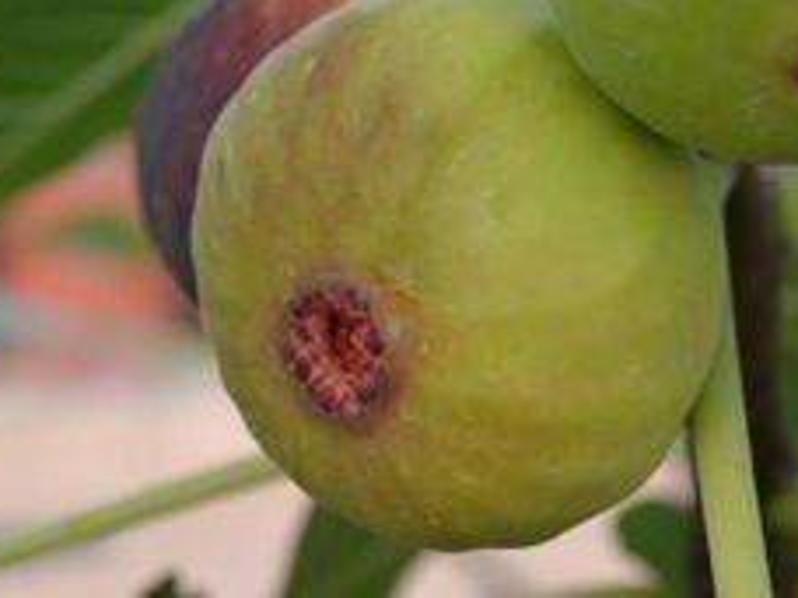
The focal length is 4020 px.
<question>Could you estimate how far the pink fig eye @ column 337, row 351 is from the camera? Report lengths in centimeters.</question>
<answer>34.0</answer>
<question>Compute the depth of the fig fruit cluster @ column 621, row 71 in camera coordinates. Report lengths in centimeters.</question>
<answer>33.4</answer>
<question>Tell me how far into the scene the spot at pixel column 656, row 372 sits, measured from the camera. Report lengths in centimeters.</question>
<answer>34.1</answer>
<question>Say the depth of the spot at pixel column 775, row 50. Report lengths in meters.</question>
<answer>0.327</answer>
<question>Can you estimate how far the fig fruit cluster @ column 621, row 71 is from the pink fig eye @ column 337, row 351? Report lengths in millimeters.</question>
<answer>34</answer>
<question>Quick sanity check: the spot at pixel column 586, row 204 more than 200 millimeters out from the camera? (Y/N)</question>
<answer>Y.</answer>
